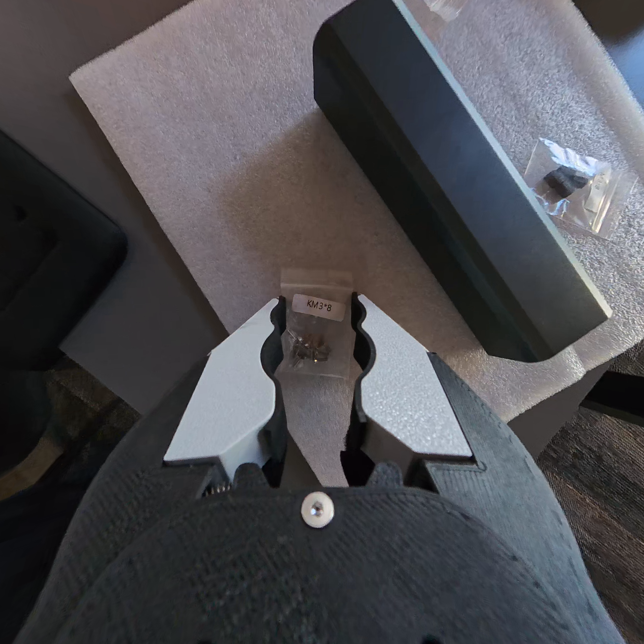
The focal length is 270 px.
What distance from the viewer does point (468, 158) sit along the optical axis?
119 millimetres

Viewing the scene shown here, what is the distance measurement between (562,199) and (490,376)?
114 mm

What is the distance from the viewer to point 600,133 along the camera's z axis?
162mm

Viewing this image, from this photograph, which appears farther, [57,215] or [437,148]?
[57,215]

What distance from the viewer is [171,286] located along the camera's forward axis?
0.164 meters

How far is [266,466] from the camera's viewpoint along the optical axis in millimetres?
158

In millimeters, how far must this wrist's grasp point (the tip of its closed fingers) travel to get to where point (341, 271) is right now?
23

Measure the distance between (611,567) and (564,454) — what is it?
0.392 metres

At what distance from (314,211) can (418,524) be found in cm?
15.5

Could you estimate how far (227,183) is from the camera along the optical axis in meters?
0.162

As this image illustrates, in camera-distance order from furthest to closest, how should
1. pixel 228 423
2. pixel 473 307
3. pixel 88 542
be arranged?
pixel 473 307
pixel 228 423
pixel 88 542

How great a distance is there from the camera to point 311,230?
16.2 cm

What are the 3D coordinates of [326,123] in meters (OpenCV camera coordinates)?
(0.003, -0.119, 0.162)

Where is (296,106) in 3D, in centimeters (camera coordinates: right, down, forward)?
(-1.5, -12.9, 16.2)

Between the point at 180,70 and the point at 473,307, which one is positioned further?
the point at 180,70

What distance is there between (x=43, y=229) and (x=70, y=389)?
39.66 inches

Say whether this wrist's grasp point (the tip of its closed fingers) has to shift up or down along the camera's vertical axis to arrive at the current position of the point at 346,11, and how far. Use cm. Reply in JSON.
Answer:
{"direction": "up", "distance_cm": 12.2}

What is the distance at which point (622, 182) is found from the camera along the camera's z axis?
16.2cm

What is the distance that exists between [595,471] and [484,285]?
1208 millimetres

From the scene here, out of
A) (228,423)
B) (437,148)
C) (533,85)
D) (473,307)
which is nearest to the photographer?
(228,423)

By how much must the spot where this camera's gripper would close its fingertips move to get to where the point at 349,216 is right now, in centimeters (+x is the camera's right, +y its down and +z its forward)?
(1.8, -5.0, 0.9)

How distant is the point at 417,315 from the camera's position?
0.532 ft

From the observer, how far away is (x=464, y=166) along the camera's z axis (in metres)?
0.119

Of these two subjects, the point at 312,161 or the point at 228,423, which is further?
the point at 312,161

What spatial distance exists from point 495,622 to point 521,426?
16.2cm

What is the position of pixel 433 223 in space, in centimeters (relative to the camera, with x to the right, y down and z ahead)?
(5.3, -4.7, 12.9)

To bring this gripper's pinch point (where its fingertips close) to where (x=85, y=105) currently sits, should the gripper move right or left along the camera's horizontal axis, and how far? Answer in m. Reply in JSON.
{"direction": "left", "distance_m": 0.142}
